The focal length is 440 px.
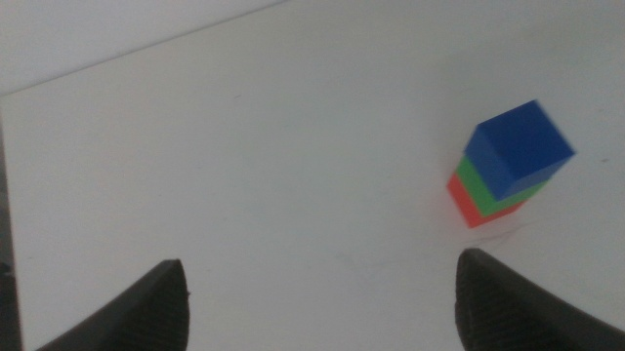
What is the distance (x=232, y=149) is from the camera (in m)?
0.518

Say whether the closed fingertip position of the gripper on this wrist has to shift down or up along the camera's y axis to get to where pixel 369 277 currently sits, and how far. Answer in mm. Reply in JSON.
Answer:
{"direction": "down", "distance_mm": 71}

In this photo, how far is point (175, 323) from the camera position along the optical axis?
0.107 meters

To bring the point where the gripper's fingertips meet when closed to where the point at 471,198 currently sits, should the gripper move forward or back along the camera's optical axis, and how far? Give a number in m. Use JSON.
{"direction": "forward", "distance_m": 0.297}

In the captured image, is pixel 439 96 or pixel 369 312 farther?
pixel 439 96

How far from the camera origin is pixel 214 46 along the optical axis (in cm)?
57.9

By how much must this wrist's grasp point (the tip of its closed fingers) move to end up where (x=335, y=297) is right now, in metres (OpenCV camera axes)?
(0.014, 0.091, 0.319)

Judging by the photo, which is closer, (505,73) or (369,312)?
(369,312)

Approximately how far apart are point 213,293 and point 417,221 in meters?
0.223

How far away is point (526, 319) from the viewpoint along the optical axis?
0.084 metres

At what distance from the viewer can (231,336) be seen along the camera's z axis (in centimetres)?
43.9

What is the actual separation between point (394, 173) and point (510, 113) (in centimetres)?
16.6

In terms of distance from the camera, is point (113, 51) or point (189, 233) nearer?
point (189, 233)

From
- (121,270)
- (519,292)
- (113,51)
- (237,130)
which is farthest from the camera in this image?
(113,51)

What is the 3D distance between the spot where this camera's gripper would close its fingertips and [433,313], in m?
0.335

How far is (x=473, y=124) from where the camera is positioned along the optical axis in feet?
1.597

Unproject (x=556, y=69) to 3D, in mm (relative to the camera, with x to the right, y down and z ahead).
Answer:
(267, -121, 498)

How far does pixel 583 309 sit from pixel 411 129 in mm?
240

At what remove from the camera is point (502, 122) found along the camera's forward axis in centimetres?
32.9

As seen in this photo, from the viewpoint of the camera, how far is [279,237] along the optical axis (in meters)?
0.470

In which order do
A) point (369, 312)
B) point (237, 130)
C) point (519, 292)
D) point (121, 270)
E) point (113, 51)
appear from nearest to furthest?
1. point (519, 292)
2. point (369, 312)
3. point (121, 270)
4. point (237, 130)
5. point (113, 51)

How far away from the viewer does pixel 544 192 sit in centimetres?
44.7

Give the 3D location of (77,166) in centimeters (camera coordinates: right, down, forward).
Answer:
(-29.2, -1.4, 54.0)

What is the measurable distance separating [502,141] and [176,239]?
34.6 cm

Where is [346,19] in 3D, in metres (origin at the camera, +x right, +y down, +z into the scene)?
(0.037, -0.203, 0.566)

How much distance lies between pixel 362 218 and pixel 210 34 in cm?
32.4

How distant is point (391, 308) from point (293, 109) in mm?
251
